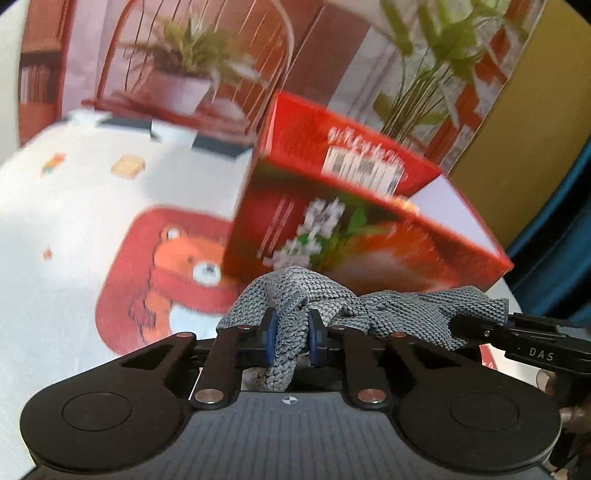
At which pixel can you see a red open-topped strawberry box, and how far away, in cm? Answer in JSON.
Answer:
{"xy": [369, 236], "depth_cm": 21.9}

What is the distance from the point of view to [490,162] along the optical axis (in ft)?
1.907

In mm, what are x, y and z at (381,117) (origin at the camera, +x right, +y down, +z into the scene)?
(212, -305, 567)

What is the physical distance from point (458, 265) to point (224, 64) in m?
0.549

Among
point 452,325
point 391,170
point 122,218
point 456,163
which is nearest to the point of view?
point 452,325

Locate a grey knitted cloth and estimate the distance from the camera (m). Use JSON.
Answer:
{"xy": [296, 295], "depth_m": 0.152}

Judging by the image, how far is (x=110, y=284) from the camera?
0.197 meters

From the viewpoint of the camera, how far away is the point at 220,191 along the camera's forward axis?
0.345 metres

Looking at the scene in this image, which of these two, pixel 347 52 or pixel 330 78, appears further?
pixel 330 78

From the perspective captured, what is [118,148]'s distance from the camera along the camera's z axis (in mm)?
326

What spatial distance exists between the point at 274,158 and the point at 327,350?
129 millimetres

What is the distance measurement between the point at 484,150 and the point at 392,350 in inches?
29.91

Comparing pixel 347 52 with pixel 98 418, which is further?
pixel 347 52

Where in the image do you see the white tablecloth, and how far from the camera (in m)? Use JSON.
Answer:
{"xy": [74, 222], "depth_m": 0.217}

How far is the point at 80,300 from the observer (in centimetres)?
17.4

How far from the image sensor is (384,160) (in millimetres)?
399

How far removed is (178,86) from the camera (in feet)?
1.593

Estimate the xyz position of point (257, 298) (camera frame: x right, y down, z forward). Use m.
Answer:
(-0.019, 0.029, 0.157)

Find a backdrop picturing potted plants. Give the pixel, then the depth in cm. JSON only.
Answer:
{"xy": [185, 67], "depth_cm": 45.7}

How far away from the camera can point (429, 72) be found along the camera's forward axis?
0.475m

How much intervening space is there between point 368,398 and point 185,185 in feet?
1.082
